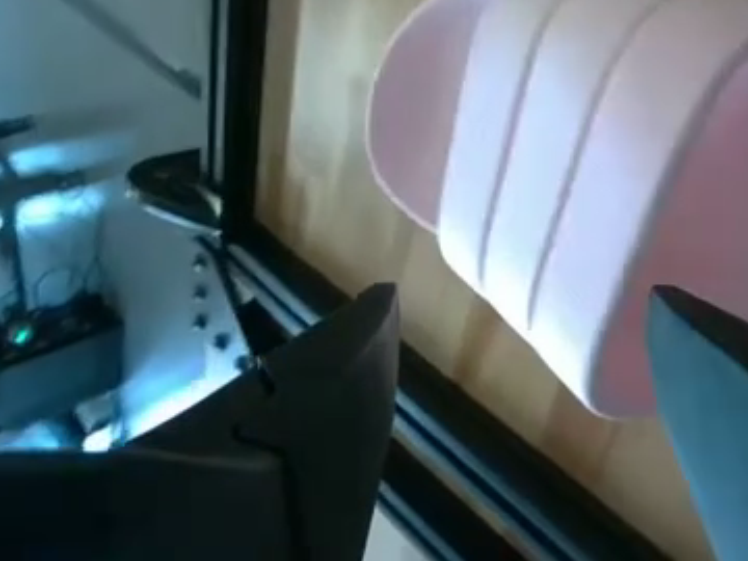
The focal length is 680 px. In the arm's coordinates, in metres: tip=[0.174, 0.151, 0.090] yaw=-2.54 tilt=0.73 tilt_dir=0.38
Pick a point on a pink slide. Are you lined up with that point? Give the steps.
Pink slide: at (649, 129)
Spot straight below the gripper: (616, 269)
Offset right in the image ≈ 0.004 m
Offset up in the image ≈ 0.027 m
Image right, in the arm's axes = (cos(yaw), sin(yaw)) = (cos(-2.54), sin(-2.54)) = (-0.824, -0.566)
Image up, in the arm's axes = (-sin(yaw), cos(yaw)) = (0.566, -0.824)
Move = offset right × image right + offset up × image up = 0.004 × (-0.824, -0.566) + 0.027 × (0.566, -0.824) = (0.012, -0.025) m
Target = tip + move = (0.174, 0.151) + (0.012, -0.025) = (0.186, 0.126) m
Length of the move = √(0.012² + (-0.025)²) = 0.028 m
Lined up (within 0.02 m)? 0.028 ≥ 0.02, so no
